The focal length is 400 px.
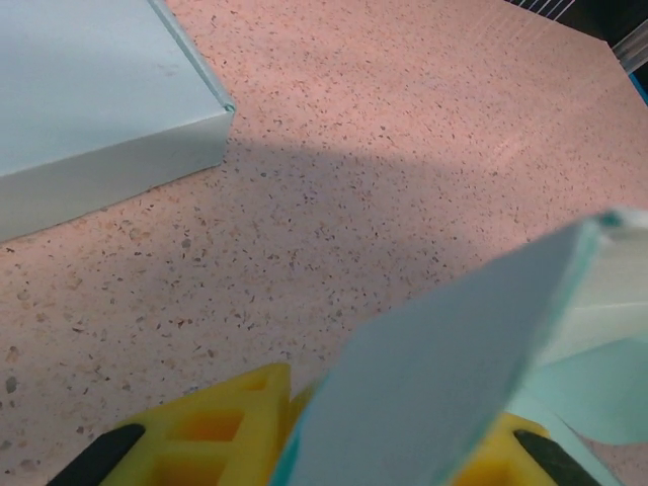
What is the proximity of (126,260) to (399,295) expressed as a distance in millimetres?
146

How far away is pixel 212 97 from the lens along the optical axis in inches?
7.17

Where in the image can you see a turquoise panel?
(456, 354)

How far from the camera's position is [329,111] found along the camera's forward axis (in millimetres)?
275

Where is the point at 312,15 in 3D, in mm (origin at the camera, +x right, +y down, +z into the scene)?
(-9, -183, 315)

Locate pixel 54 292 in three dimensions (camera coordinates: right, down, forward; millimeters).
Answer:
(-110, 20, 160)

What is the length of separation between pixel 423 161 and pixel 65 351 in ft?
0.816

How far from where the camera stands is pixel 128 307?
169 millimetres

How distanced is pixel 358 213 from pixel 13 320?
0.177m

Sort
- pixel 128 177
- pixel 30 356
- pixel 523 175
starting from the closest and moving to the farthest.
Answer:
pixel 30 356 < pixel 128 177 < pixel 523 175

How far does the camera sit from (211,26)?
0.861ft

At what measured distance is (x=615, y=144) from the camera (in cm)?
45.7

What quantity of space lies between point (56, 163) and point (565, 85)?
533 millimetres

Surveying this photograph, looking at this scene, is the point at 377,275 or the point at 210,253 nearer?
the point at 210,253

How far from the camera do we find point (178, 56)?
0.184m

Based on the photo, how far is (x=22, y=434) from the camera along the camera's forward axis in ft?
0.450

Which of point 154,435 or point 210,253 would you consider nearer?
point 154,435

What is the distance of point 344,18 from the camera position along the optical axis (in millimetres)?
333
